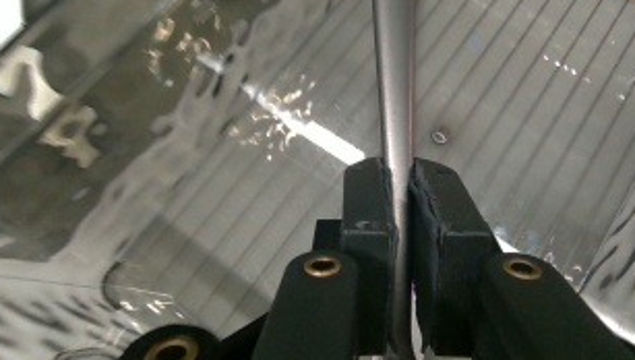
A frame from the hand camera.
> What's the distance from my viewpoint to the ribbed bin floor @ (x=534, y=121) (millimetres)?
182 millimetres or so.
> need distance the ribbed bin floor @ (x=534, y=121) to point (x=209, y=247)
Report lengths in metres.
About 0.142 metres, straight-line.
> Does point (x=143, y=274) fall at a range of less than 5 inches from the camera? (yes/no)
No.
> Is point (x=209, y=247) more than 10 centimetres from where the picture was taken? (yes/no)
Yes.
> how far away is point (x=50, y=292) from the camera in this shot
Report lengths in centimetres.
Depth: 14.8 centimetres.
